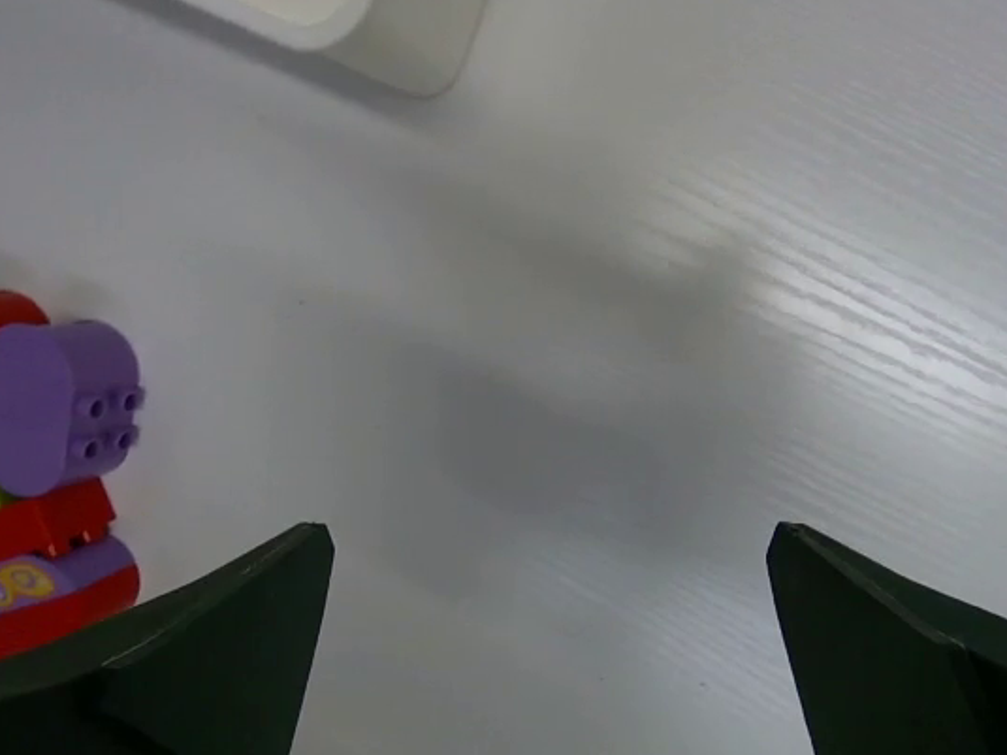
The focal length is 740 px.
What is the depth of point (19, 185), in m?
0.277
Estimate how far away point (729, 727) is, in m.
0.264
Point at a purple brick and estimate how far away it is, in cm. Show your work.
Location: (61, 392)
Endpoints: (59, 326), (59, 486)
Span in the image = 486 − 326 = 160 px
Actual span ≈ 5.7 cm
Depth = focal length × actual span ÷ span in the image = 740 × 5.7 ÷ 160 = 26.4 cm
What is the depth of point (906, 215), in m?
0.221
